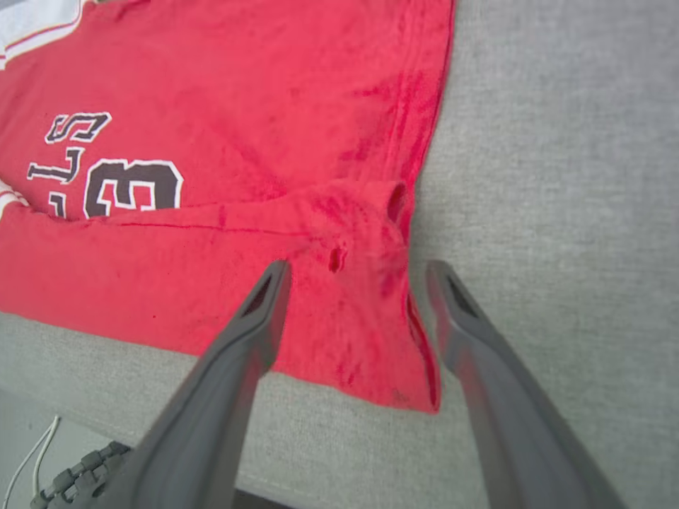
Camera distance of the spot at (112, 419)?
204 mm, roughly.

Tell which is farther away: the spot at (230, 416) or the spot at (427, 411).
I'd go with the spot at (427, 411).

Give me the range from the camera to the spot at (421, 358).
130 mm.

For the log: distance between the spot at (424, 446) and the spot at (427, 411)?
Best guess: 18 mm.

